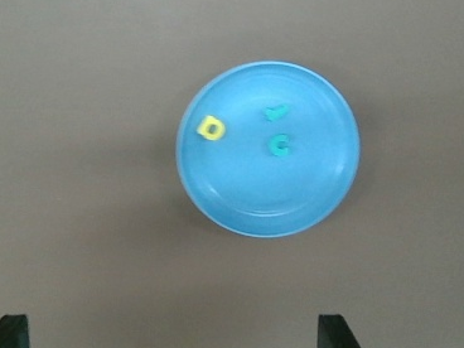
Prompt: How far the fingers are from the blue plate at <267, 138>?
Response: 397 mm

